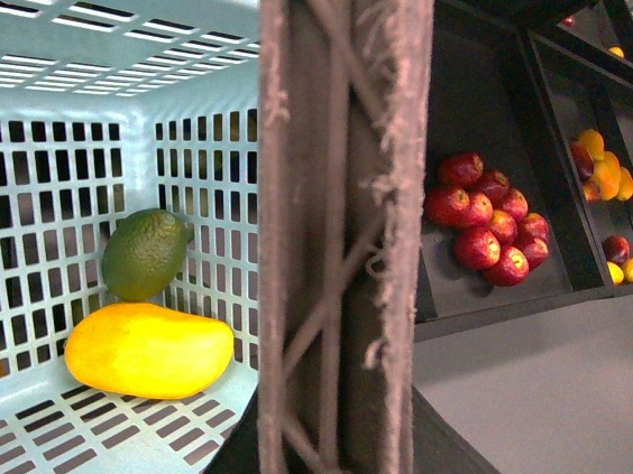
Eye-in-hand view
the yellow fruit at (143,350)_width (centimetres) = 6.0
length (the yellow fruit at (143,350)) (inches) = 4.2
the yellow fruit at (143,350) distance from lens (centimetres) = 28.8
